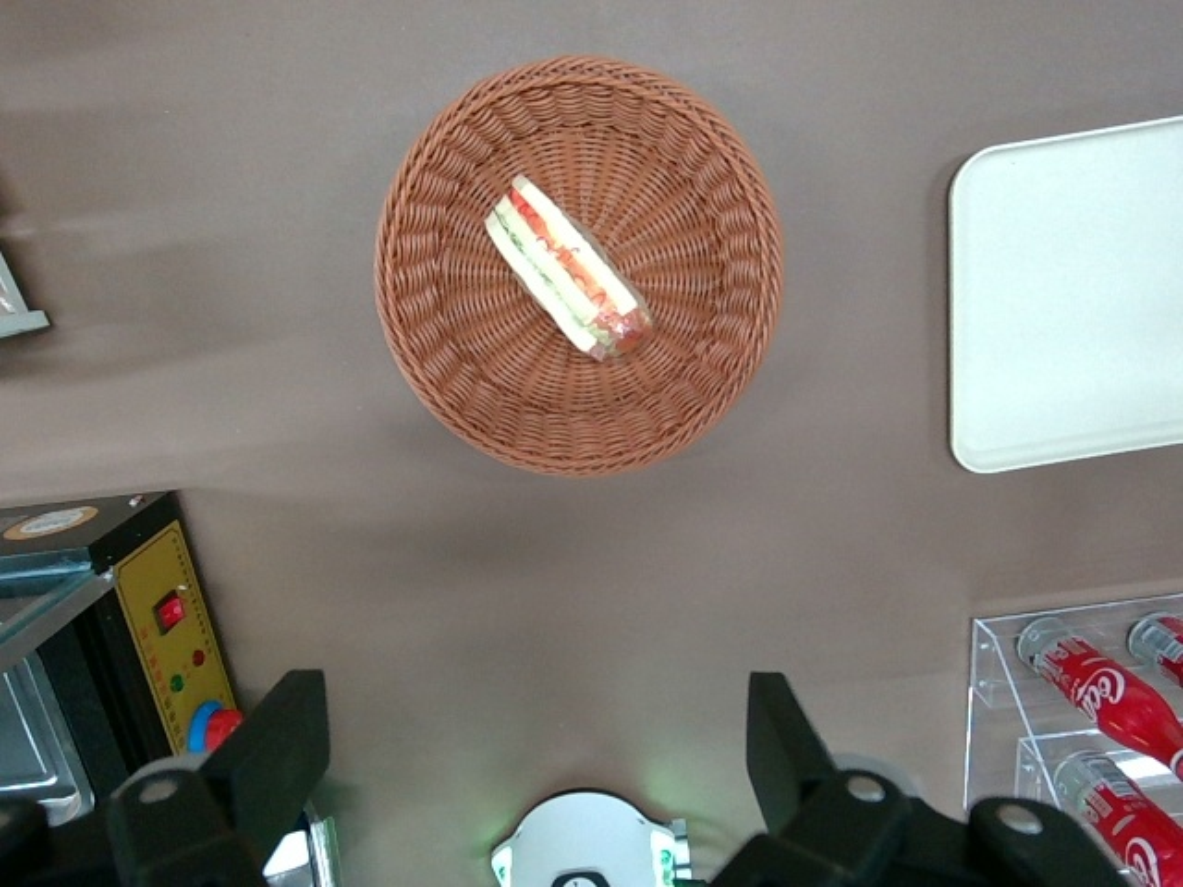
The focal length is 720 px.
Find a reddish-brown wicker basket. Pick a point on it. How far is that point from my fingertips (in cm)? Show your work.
Where the fingertips would meet: at (543, 682), depth ≈ 16.3 cm
Reddish-brown wicker basket: at (625, 148), depth ≈ 52.5 cm
Forward = object depth − fingertip depth = 52.5 − 16.3 = 36.2 cm
Right of the fingertips ≈ 3.4 cm
Down from the fingertips ≈ -27.6 cm
Total distance = √(forward² + right² + down²) = √(36.2² + 3.4² + (-27.6)²) = 45.6 cm
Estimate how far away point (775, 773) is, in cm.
12.4
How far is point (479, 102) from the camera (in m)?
0.472
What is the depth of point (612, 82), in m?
0.471
